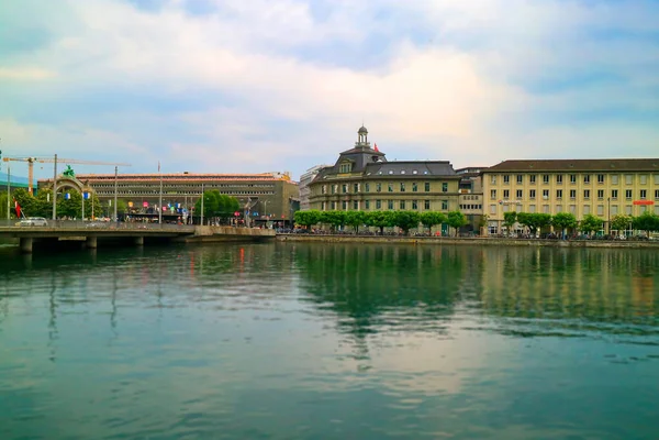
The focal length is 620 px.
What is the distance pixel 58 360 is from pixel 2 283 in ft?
76.0

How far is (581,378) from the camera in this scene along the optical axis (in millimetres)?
18281

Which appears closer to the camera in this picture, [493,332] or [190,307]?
[493,332]

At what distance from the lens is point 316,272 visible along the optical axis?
50.4 metres

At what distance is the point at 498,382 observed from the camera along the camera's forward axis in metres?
17.8

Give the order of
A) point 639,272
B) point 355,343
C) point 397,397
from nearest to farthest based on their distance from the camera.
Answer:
point 397,397
point 355,343
point 639,272

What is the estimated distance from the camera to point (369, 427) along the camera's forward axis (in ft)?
46.6

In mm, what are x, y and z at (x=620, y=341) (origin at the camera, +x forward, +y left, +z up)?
(23344, -10982, -4588)

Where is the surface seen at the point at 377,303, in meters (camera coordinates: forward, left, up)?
(32.19, -2.49, -4.32)

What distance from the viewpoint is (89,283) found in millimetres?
39812

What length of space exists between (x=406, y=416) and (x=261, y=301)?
18184 mm

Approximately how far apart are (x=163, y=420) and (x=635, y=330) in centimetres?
1994

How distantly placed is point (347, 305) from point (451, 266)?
95.0ft

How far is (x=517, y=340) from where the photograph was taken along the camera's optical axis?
23156mm

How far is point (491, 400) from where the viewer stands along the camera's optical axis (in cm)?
1616

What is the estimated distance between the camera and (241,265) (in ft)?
188

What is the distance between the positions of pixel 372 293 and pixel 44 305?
57.7 feet

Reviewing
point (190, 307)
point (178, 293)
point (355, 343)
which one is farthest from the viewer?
point (178, 293)

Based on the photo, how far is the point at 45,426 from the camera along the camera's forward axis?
46.2 feet

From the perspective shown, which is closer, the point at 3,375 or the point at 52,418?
the point at 52,418

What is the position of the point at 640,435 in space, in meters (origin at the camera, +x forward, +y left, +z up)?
(14.20, -7.16, -4.94)

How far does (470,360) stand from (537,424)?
17.9ft

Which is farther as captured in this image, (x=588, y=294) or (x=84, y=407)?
(x=588, y=294)
